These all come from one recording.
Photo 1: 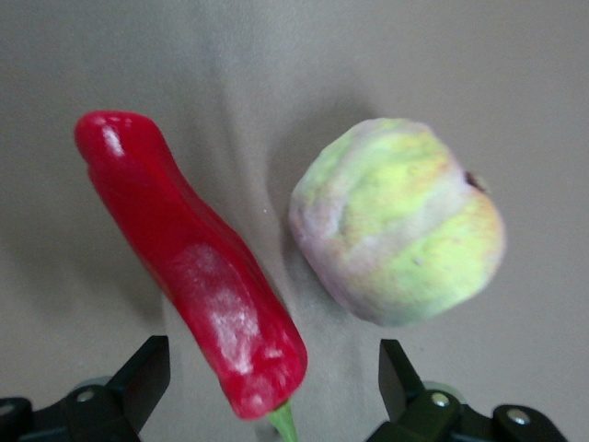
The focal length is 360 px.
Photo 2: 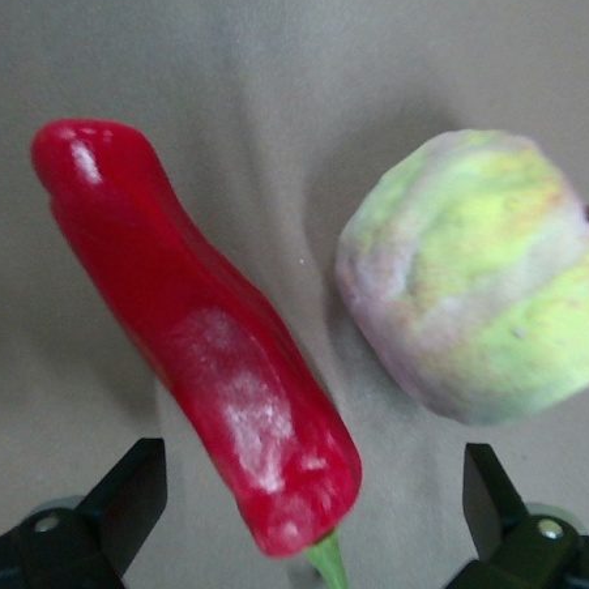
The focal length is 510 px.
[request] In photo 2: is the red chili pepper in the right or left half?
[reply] left
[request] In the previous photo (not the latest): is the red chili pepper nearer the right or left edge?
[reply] left
